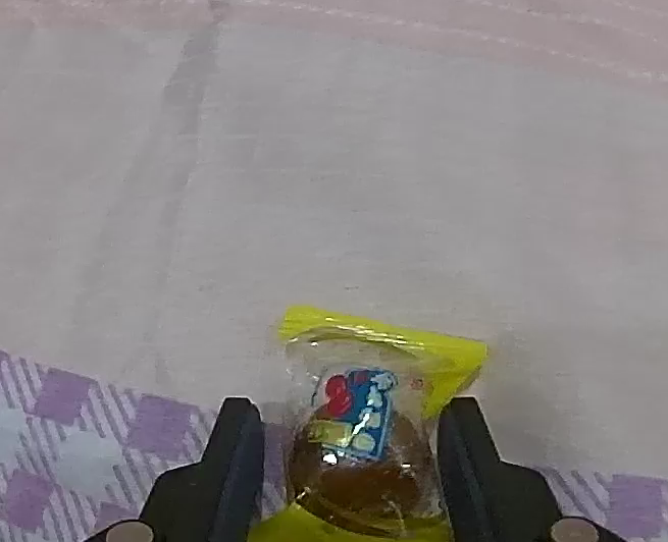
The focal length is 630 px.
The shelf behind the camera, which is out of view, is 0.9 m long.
please estimate depth for the yellow-wrapped cake at pixel <367, 464>
Answer: Looks like 10.7 centimetres.
In this picture, how far from the camera is the surface at <358, 41>?
Answer: Close to 18.7 centimetres.
Looking at this photo, would you say the surface at <171, 539> is nearer to the camera than the surface at <134, 480>?
Answer: yep
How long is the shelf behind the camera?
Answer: The shelf behind the camera is 0.9 m long.
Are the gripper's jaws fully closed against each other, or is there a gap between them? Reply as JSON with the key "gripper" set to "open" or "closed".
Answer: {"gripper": "open"}
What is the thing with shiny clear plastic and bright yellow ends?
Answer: It is a small packaged food item, with something brown inside the wrapper.
Distance of the yellow-wrapped cake at pixel <367, 464> relative to the surface at <391, 8>?
Answer: It comes to 15.0 centimetres.
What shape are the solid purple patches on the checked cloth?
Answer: They are roughly square.
